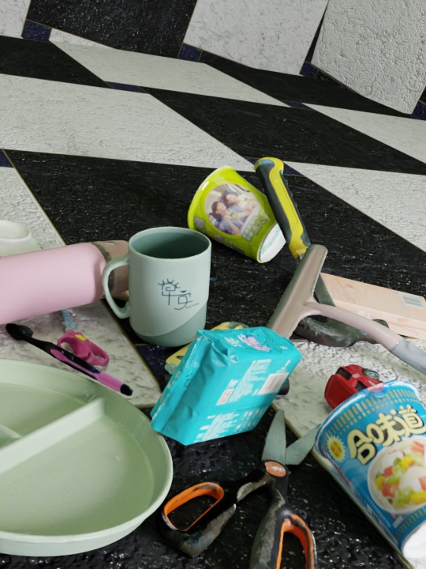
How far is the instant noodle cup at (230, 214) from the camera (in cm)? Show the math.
Edge pixels: (193, 197), (285, 243)
Physical size across the view ≈ 14.9 cm
Apparent size = √((285 - 193)² + (243 - 197)²) = 103 px
Focal length ≈ 720 px
Distance from the camera = focal length × physical size / apparent size = 720 × 14.9 / 103 = 104.2 cm
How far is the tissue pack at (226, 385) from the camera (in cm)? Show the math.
Edge pixels: (262, 327), (187, 445)
Physical size across the view ≈ 11.8 cm
Apparent size = √((262 - 187)² + (445 - 327)²) = 140 px
Distance from the camera = focal length × physical size / apparent size = 720 × 11.8 / 140 = 60.7 cm
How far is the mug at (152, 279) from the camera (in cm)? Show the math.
Edge pixels: (157, 227), (157, 345)
Physical size across the view ≈ 12.3 cm
Apparent size = 345 - 227 = 118 px
Distance from the camera = focal length × physical size / apparent size = 720 × 12.3 / 118 = 75.1 cm
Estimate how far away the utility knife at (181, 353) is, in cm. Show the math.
Edge pixels: (164, 368), (238, 322)
Physical size across the view ≈ 9.3 cm
Apparent size = √((238 - 164)² + (368 - 322)²) = 87 px
Distance from the camera = focal length × physical size / apparent size = 720 × 9.3 / 87 = 77.0 cm
